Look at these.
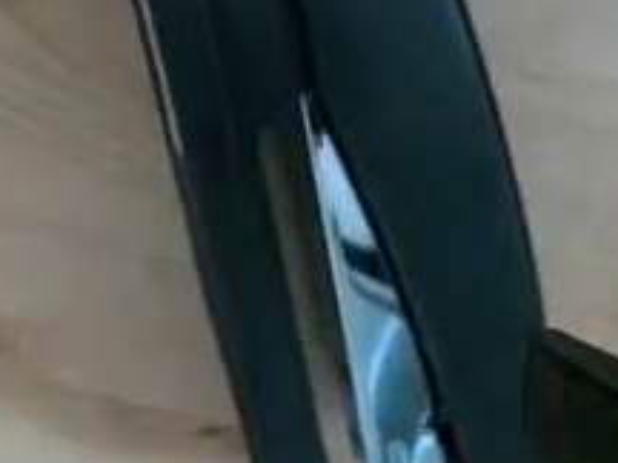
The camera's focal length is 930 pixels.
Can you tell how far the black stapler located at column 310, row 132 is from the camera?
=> Close to 15.4 cm.
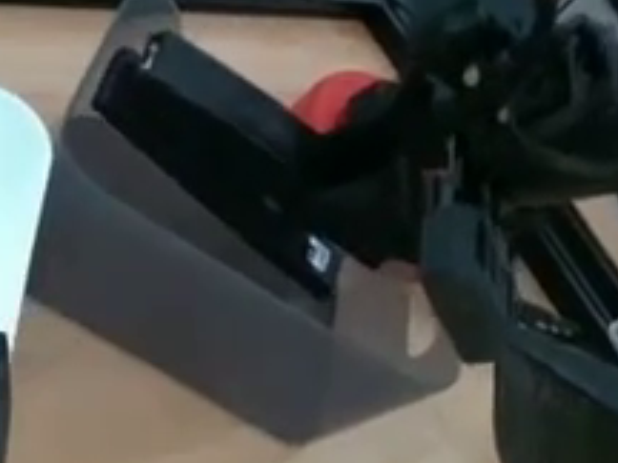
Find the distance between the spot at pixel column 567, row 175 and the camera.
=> 36.0 cm, roughly.
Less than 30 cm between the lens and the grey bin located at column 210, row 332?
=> no
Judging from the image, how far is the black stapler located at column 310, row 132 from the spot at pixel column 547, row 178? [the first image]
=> Around 6.4 cm.
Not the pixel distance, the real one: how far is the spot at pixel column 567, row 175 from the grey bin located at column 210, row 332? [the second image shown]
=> That's roughly 15.2 cm.
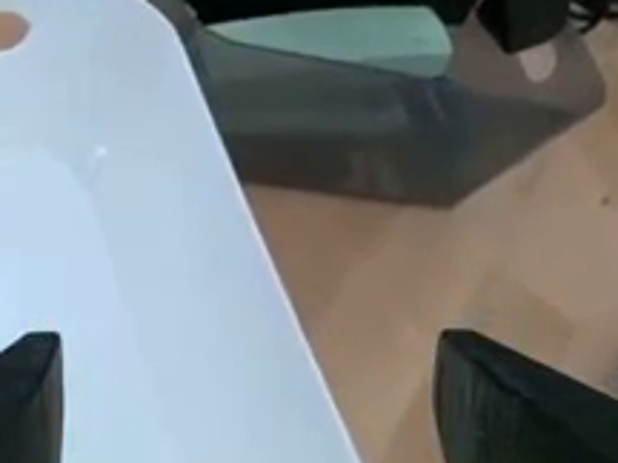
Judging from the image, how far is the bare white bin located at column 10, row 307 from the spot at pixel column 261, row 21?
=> Straight line: 15.8 cm.
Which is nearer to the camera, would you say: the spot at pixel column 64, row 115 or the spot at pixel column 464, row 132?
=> The closer one is the spot at pixel column 64, row 115.
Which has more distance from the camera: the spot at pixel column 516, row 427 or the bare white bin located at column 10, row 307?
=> The bare white bin located at column 10, row 307 lies farther out.
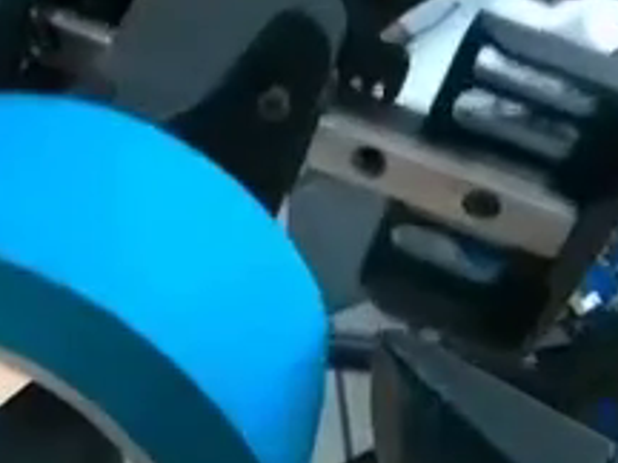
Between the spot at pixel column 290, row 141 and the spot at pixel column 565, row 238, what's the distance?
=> 4.9 cm or so.
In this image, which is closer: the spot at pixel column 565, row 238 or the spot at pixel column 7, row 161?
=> The spot at pixel column 7, row 161, it seems.
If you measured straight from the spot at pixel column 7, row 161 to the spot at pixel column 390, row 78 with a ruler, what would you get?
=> It's about 9.7 cm.
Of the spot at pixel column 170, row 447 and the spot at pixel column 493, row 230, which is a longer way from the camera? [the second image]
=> I'd go with the spot at pixel column 170, row 447.
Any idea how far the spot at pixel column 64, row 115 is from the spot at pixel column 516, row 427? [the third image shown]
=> Roughly 26.9 cm in a straight line.
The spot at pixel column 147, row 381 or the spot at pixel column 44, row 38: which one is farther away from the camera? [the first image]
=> I'd go with the spot at pixel column 147, row 381.
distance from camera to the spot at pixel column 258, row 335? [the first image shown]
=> Its depth is about 17.2 cm.
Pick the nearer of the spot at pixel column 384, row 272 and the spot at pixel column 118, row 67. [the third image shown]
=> That would be the spot at pixel column 118, row 67.
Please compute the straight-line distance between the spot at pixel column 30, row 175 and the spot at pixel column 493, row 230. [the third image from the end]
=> The distance is about 16.7 cm.
